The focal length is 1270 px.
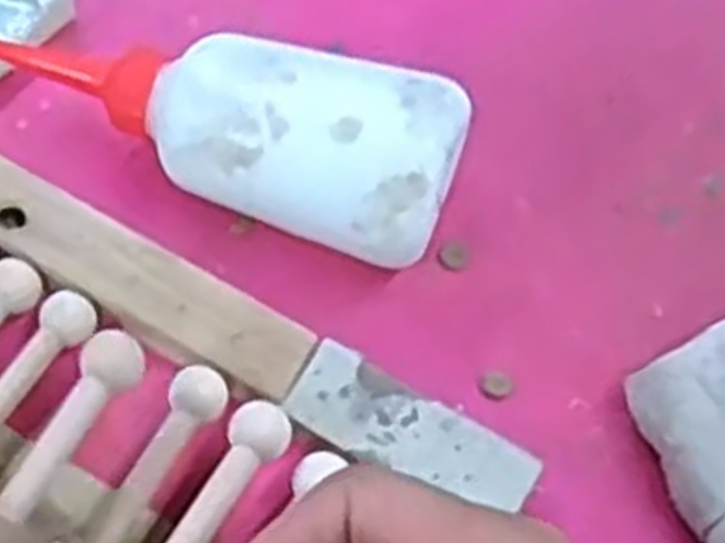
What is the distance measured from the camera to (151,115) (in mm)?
434

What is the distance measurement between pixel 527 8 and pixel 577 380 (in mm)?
154

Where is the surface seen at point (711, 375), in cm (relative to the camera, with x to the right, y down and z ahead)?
(11.1, 3.4, 42.9)

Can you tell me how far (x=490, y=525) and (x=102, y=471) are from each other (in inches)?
6.18

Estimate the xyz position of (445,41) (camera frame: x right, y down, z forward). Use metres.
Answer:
(0.030, -0.086, 0.504)

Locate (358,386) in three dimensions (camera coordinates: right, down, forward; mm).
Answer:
(-1, 38, 417)

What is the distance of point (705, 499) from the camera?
41.0 cm

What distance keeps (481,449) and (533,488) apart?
20mm

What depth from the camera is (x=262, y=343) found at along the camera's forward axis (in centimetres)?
41.7

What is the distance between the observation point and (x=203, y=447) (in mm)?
399

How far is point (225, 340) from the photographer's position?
41.5cm

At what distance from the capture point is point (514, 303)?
457mm

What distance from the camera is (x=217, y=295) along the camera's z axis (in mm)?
421

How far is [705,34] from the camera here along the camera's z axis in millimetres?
523

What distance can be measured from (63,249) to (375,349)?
112 millimetres

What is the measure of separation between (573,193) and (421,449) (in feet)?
0.395

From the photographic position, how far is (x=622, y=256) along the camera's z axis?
46.8 centimetres
